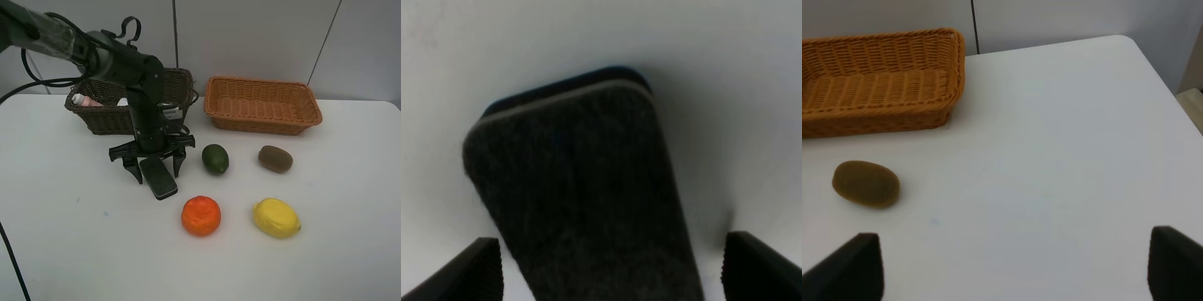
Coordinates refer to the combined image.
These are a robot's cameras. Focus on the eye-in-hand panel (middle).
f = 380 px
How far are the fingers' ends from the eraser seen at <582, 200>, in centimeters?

Around 4 cm, I'd say.

